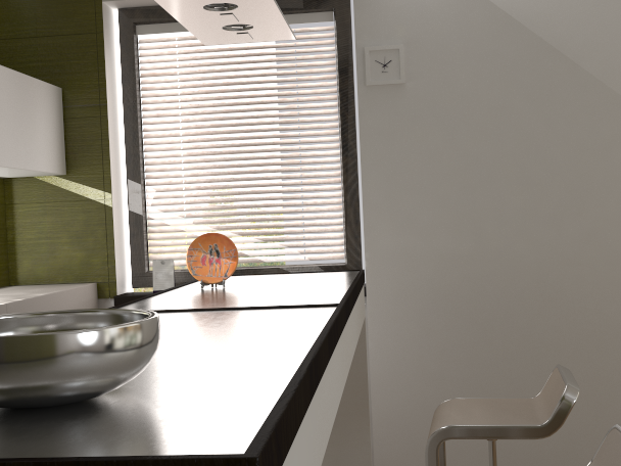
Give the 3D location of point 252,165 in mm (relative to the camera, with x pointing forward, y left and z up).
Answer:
(4634, 295, 347)

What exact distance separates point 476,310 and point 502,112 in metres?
0.92

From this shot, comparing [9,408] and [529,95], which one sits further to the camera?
[529,95]

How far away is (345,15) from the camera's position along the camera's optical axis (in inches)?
179

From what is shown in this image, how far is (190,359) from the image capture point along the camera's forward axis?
1509 millimetres

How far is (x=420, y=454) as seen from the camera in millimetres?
4285

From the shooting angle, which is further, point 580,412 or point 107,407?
point 580,412

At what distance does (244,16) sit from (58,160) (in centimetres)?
195

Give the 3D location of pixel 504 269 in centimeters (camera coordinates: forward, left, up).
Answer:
(423, -90, -17)

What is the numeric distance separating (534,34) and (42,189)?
2.51m

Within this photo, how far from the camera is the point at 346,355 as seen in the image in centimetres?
237

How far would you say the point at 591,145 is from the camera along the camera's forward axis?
13.7 ft

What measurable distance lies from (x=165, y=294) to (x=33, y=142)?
1548mm

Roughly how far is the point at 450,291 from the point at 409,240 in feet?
1.01

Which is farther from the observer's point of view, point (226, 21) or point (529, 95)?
point (529, 95)

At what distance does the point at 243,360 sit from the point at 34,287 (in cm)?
312

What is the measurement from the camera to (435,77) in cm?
424

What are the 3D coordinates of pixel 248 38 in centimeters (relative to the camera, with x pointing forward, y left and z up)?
(311, 21, 67)

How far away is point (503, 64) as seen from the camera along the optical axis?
4212mm

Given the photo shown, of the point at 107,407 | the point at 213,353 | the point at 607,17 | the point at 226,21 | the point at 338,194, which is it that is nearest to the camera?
the point at 107,407

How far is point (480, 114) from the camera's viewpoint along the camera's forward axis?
166 inches

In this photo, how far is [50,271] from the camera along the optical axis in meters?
4.54

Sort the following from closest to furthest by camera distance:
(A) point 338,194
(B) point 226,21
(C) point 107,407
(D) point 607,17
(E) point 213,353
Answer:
(C) point 107,407 < (E) point 213,353 < (B) point 226,21 < (D) point 607,17 < (A) point 338,194
